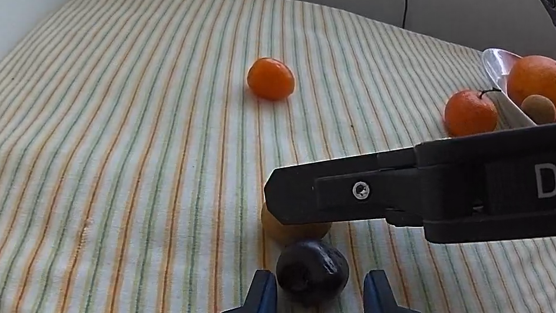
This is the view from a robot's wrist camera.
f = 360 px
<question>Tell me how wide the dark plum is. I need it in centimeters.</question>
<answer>2.3 cm</answer>
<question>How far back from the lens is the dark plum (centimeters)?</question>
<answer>12.0 cm</answer>
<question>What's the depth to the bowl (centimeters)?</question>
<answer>30.0 cm</answer>
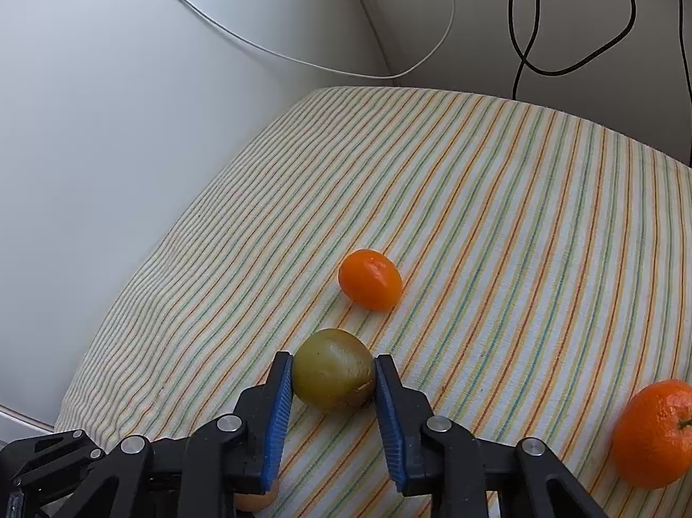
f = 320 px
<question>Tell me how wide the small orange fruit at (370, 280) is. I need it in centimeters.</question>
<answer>2.6 cm</answer>
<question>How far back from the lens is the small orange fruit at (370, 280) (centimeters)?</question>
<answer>11.6 cm</answer>
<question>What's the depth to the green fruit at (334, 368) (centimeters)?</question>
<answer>10.4 cm</answer>
